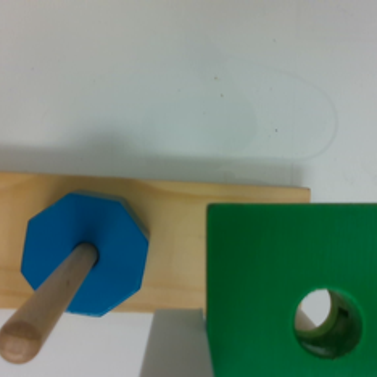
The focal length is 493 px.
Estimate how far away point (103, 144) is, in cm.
32.7
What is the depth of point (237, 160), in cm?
33.1
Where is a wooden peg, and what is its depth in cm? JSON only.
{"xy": [44, 310], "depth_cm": 17.1}
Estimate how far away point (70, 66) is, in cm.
32.3
